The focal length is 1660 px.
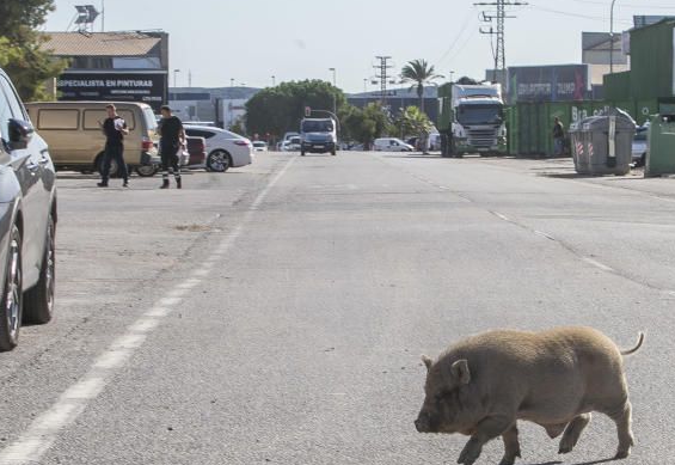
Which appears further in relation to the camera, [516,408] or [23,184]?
[23,184]

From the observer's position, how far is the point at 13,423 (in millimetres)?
7630

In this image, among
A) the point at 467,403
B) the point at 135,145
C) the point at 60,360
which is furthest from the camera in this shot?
the point at 135,145

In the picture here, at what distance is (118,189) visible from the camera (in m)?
36.9

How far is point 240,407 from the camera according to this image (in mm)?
8170

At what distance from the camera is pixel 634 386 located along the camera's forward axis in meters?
8.75

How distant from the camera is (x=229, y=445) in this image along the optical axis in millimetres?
7147

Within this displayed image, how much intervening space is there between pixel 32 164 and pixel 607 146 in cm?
3808

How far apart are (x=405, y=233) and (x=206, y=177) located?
24600 millimetres

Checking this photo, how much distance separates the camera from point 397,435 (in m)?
7.36

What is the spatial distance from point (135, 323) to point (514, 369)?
602 centimetres

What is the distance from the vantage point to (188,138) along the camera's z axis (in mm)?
50009

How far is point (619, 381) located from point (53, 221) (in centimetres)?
665

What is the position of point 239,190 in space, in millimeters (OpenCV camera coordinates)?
(-2211, -943, 37552)

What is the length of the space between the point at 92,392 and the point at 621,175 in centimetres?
4056

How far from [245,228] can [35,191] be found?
40.6 ft

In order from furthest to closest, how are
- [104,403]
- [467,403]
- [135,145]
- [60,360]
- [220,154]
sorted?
[220,154] > [135,145] > [60,360] > [104,403] > [467,403]

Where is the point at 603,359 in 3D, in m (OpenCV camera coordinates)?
(1.05, 0.50, 6.55)

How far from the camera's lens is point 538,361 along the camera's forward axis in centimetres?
638

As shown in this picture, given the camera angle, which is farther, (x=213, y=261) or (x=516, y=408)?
(x=213, y=261)

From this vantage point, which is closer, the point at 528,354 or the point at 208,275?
the point at 528,354

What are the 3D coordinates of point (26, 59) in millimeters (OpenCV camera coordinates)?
(-11989, -6686, 64190)

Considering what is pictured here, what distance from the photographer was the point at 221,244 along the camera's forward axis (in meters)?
20.6
